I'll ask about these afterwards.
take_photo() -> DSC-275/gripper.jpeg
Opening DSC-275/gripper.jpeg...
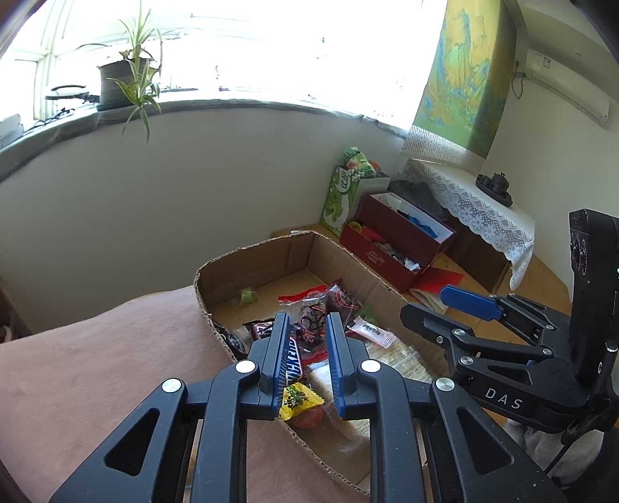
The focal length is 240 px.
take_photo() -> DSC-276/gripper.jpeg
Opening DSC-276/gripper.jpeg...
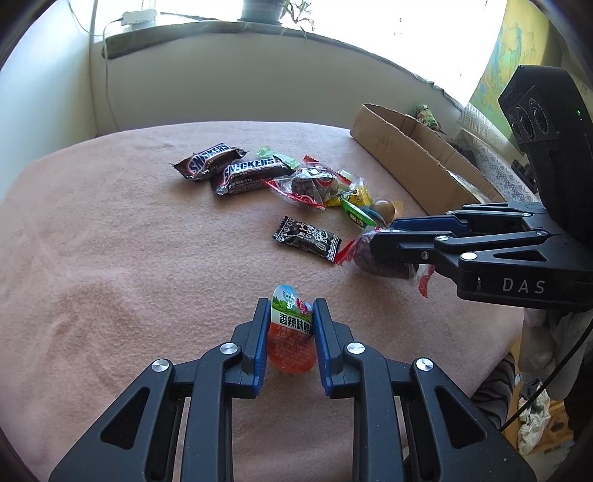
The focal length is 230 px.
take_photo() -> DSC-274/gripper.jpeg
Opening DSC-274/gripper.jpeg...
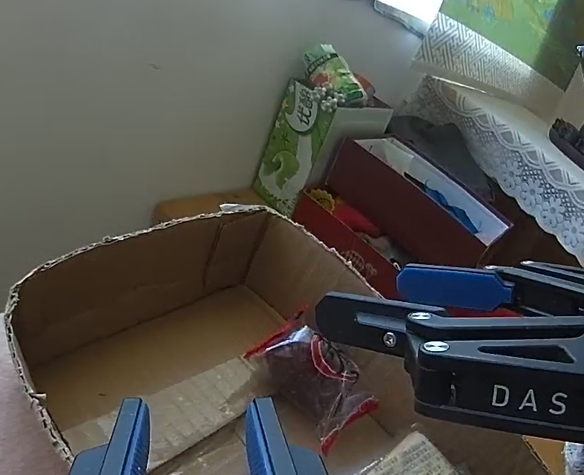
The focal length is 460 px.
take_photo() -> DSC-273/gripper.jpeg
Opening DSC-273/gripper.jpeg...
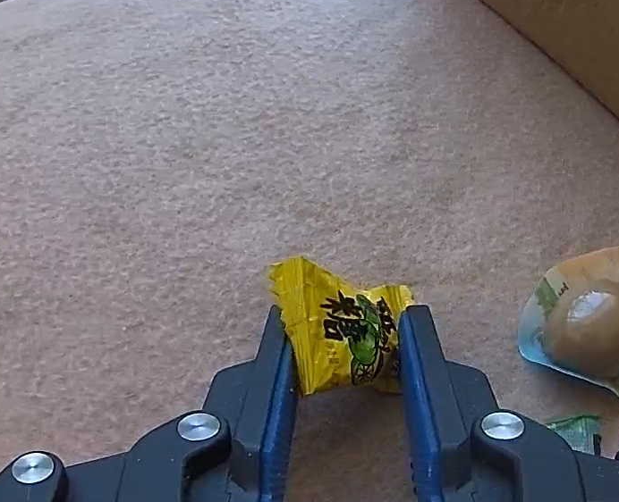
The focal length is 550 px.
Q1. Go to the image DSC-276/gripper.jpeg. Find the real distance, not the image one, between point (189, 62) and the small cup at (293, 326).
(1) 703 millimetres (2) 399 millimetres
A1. 1

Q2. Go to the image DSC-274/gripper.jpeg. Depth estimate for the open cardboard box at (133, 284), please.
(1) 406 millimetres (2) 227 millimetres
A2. 2

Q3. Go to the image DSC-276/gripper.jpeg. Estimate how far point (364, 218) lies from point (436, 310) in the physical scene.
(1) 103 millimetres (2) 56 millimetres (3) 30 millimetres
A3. 1

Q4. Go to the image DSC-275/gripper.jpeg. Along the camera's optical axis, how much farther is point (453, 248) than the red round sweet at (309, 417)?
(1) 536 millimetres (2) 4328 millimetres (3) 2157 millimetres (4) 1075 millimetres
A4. 4

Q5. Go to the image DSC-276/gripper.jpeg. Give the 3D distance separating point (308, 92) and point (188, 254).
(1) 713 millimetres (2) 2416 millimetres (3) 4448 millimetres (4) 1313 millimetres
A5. 1

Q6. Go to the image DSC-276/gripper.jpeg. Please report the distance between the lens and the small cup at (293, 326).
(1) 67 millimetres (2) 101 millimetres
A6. 2

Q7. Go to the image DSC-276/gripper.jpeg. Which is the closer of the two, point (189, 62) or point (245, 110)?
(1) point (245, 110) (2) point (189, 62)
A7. 2

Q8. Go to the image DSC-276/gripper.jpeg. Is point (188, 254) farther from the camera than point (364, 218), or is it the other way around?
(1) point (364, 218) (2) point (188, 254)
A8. 1

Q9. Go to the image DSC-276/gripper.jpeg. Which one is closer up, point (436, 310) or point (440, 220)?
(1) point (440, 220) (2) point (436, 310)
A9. 1

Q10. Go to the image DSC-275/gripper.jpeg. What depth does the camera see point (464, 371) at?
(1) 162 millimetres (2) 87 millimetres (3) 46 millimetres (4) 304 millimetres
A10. 2

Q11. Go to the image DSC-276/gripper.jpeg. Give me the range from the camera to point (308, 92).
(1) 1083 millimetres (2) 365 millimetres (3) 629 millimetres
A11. 3

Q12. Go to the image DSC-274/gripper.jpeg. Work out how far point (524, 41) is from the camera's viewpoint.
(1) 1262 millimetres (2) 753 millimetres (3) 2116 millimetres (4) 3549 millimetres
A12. 1

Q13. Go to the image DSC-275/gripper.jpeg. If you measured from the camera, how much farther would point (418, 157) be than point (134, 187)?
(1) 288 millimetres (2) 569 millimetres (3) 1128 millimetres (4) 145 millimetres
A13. 2

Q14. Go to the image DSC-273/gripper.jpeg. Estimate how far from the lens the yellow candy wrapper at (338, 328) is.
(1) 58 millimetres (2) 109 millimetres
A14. 2

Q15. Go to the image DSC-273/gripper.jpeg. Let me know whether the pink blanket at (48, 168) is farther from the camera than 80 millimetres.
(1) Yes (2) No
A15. 1

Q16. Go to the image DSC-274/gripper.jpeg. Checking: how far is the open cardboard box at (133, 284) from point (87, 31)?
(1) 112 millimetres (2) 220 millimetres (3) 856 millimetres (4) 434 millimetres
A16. 4

